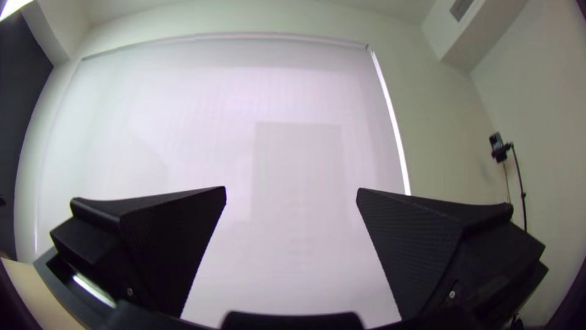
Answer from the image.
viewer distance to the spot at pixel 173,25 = 36.0 inches.
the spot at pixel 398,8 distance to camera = 43.4 inches.
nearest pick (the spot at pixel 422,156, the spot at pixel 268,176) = The spot at pixel 268,176.
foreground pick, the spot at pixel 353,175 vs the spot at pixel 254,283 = The spot at pixel 254,283.
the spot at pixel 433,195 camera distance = 27.6 inches.
